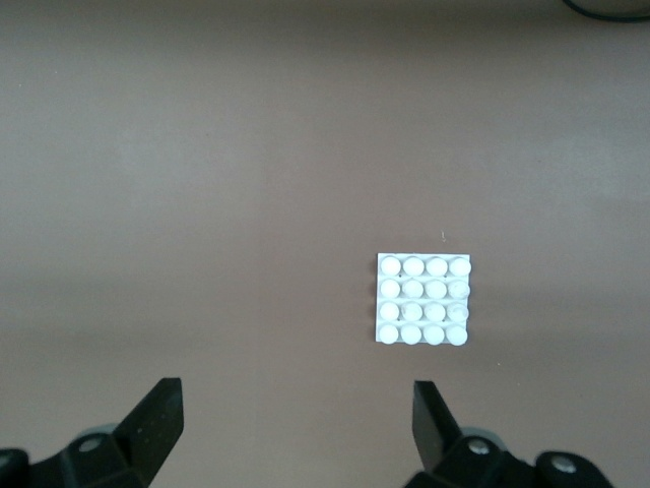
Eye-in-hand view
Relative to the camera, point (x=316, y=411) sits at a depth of 580 mm.
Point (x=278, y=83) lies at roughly 544 mm from the camera.
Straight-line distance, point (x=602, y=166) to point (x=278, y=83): 462 mm.
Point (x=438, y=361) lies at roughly 568 mm from the camera.
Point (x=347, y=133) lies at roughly 546 mm from the camera.
